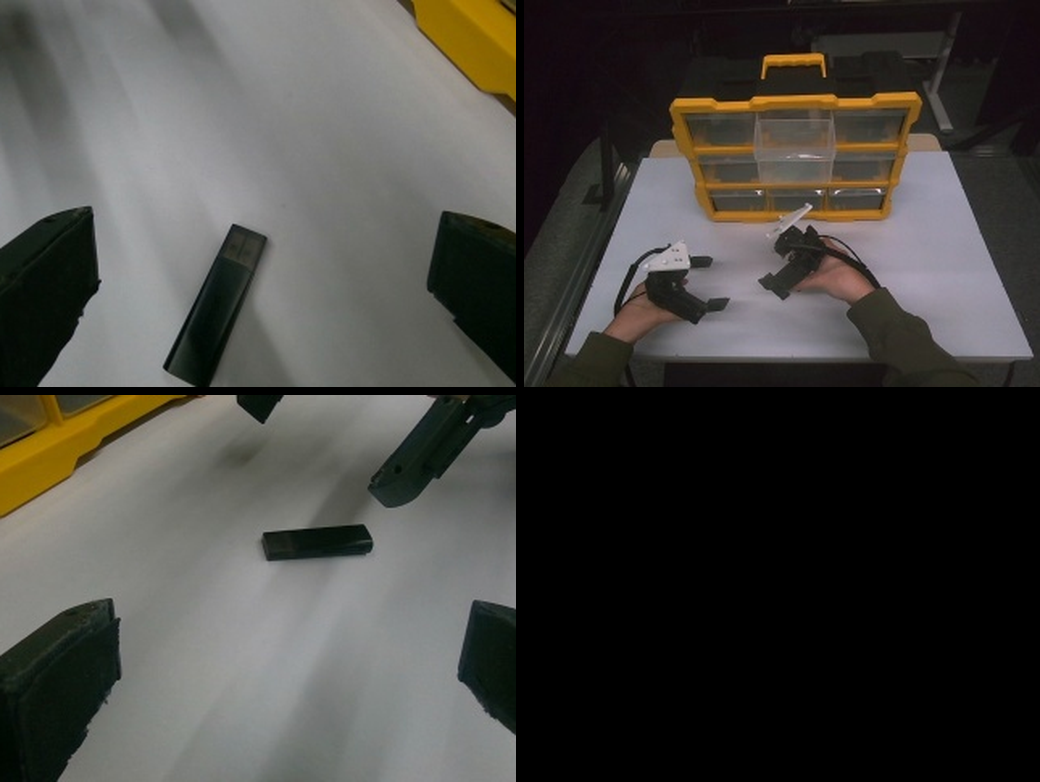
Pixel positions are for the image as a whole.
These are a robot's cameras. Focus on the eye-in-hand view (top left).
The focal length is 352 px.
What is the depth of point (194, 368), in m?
0.124
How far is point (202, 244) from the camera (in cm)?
15.1
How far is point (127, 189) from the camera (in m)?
0.165
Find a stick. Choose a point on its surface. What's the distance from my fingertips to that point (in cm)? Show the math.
Where the fingertips would meet: pixel (254, 213), depth ≈ 11.2 cm
Stick: pixel (217, 315), depth ≈ 13.1 cm
Forward = object depth − fingertip depth = 13.1 − 11.2 = 1.9 cm
Right of the fingertips ≈ -1.3 cm
Down from the fingertips ≈ 3.9 cm
Straight-line distance = √(forward² + right² + down²) = √(1.9² + (-1.3)² + 3.9²) = 4.5 cm
